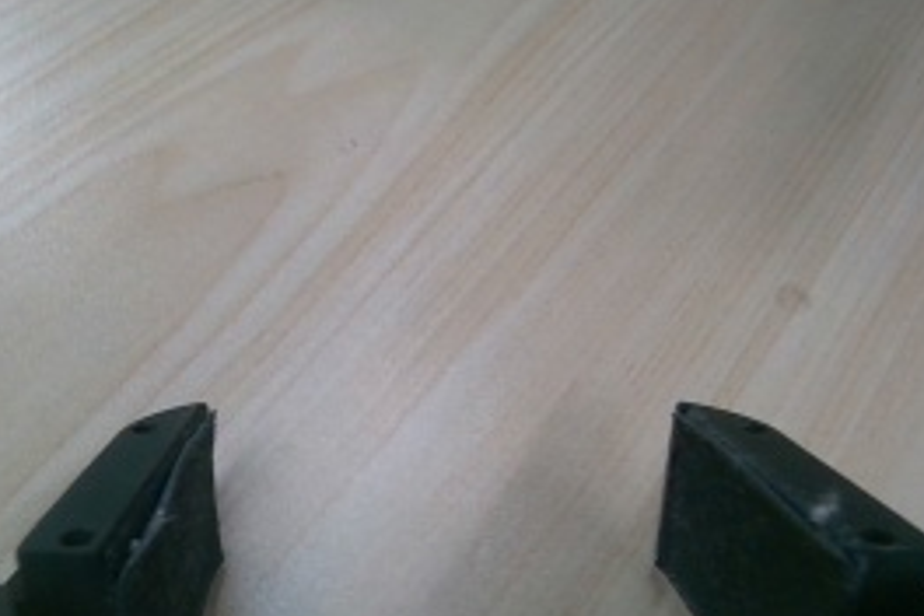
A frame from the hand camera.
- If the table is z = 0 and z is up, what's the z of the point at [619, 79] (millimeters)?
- 0 millimeters
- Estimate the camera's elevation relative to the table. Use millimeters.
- 107 millimeters
